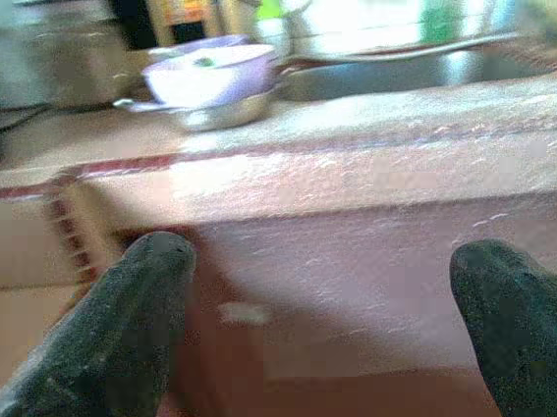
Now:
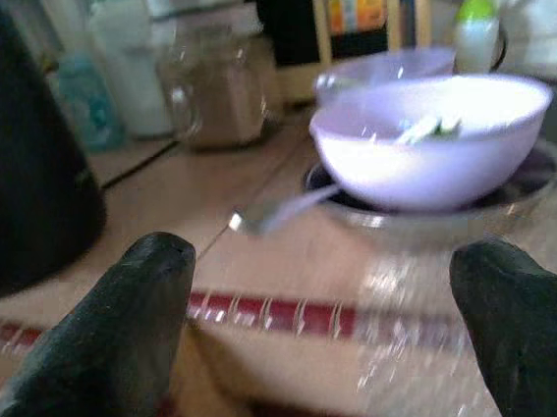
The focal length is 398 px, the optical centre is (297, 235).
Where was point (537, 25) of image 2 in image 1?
[309, 25]
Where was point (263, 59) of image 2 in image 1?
[113, 40]
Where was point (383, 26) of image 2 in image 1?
[200, 20]
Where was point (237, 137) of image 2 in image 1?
[97, 97]
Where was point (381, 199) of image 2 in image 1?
[188, 104]
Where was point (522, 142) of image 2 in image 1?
[255, 68]
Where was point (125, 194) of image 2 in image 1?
[7, 138]
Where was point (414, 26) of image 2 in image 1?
[223, 21]
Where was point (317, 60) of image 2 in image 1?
[157, 44]
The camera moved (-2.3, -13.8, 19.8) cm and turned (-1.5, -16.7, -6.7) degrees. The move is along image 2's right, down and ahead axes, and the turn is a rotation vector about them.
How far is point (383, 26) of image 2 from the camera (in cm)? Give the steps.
In image 1: (200, 20)
Lens distortion: small
Corrected for the turn = (200, 20) rotated by (1.5, 16.7, 6.7) degrees = (343, 7)
Parallax in x = 343 − 383 = -40 px
Pixels from centre = 343 − 297 = 46 px
Depth = (focal length × move right − pixels from centre × move ahead) ÷ parallax = (398 × (-2.3) − 46 × 19.8) ÷ (-40) = (-915.4 − 910.8) ÷ (-40) = -1826.2 ÷ (-40) = 45.7 cm
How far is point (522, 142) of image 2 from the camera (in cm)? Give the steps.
In image 1: (255, 68)
Lens distortion: small
Corrected for the turn = (255, 68) rotated by (1.5, 16.7, 6.7) degrees = (393, 55)
Parallax in x = 393 − 522 = -129 px
Pixels from centre = 393 − 297 = 96 px
Depth = (focal length × move right − pixels from centre × move ahead) ÷ parallax = (398 × (-2.3) − 96 × 19.8) ÷ (-129) = (-915.4 − 1900.8) ÷ (-129) = -2816.2 ÷ (-129) = 21.8 cm
